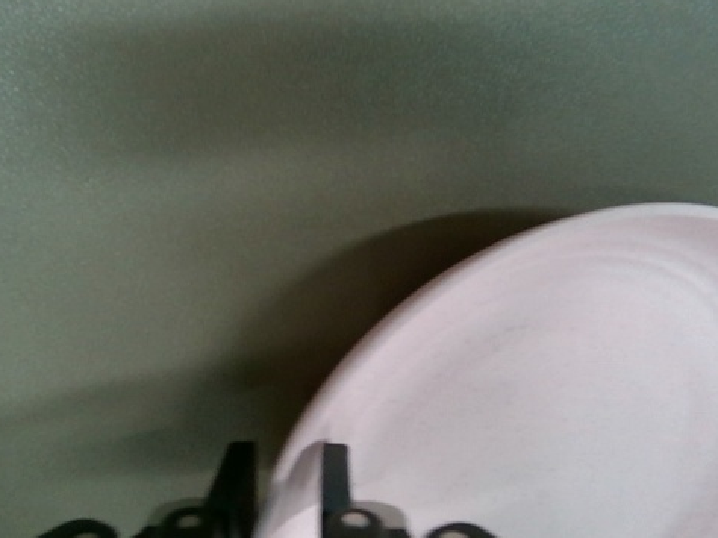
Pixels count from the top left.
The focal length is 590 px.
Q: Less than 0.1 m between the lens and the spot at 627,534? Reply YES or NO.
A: NO
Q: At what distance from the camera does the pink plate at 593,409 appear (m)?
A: Maybe 0.174 m.
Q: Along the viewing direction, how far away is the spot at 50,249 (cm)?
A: I'd say 13.7 cm.
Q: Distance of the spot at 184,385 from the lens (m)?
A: Somewhere near 0.154 m.
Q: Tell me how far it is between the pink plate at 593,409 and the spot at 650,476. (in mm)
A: Close to 35 mm.
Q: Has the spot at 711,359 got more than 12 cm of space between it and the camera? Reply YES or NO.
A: YES
